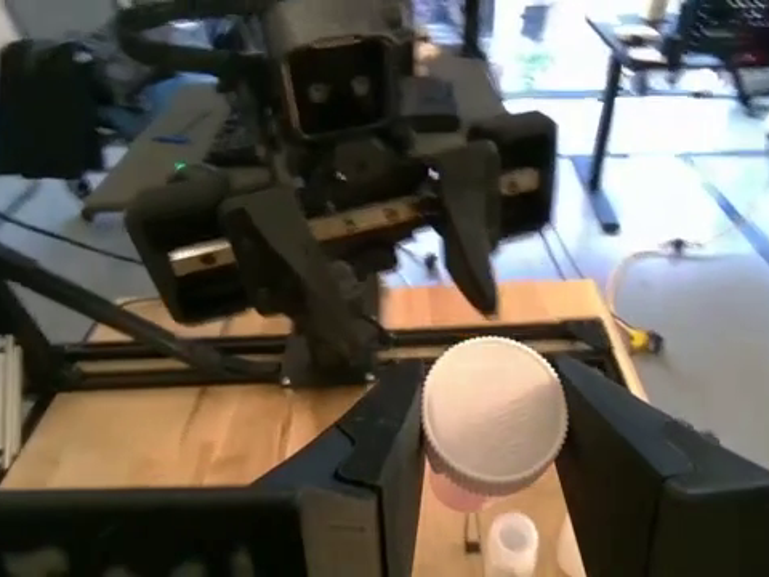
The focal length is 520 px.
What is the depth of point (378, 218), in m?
0.21
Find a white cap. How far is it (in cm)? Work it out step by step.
Pixel: (492, 407)
Endpoints: (494, 337), (494, 496)
Size in pixels = 496 - 337 = 159 px
Actual size ≈ 2.8 cm
Depth = focal length × actual size / size in pixels = 520 × 2.8 / 159 = 9.2 cm
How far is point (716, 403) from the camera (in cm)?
169.8
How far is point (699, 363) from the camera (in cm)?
182.9
